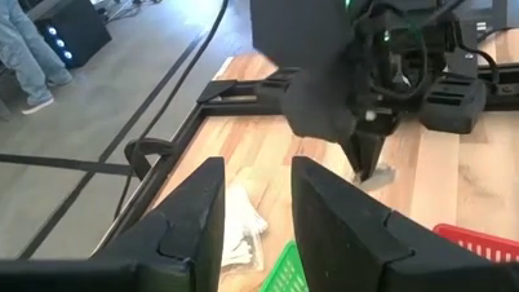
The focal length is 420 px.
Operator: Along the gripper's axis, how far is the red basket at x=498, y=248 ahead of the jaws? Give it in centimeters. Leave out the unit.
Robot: 18.8
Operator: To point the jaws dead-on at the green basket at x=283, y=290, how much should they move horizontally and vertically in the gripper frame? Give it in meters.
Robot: right 0.046 / down 0.254
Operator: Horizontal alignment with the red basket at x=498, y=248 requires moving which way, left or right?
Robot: right
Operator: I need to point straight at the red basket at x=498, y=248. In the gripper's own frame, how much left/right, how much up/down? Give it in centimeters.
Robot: right 21.8 / down 17.8
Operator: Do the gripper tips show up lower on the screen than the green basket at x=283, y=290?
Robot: no
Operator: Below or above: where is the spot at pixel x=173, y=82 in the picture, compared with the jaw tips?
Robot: above
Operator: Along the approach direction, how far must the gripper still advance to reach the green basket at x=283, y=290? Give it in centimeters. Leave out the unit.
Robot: 22.2
